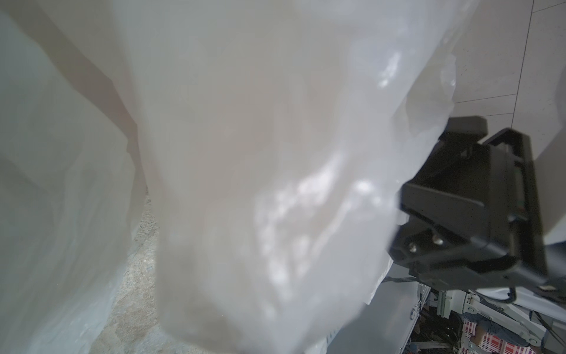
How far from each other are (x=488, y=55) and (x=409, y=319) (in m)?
0.79

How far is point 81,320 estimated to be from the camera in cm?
13.2

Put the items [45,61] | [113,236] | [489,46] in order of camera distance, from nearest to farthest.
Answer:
1. [45,61]
2. [113,236]
3. [489,46]

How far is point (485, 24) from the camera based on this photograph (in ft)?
1.41

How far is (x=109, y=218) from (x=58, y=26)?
0.11 m

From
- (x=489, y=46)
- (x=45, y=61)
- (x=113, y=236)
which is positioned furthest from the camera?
(x=489, y=46)

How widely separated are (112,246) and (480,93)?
724mm

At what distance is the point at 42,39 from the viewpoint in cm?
10.9

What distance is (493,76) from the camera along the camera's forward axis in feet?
1.46

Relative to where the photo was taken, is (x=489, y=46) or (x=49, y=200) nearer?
(x=49, y=200)

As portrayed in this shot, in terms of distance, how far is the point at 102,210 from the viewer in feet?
0.44

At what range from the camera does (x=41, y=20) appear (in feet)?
0.36

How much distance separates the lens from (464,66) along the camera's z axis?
472 mm

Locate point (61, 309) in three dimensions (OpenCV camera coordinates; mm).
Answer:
(-137, 76, 125)

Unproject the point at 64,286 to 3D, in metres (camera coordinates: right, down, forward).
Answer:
(-0.135, 0.062, 0.125)

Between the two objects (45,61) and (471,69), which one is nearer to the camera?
(45,61)

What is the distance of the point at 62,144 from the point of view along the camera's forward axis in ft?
0.39

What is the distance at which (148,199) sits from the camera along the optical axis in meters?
0.15

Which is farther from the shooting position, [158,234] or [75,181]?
[158,234]

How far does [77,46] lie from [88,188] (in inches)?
3.18

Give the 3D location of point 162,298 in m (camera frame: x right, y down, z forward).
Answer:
(-0.093, 0.087, 0.160)
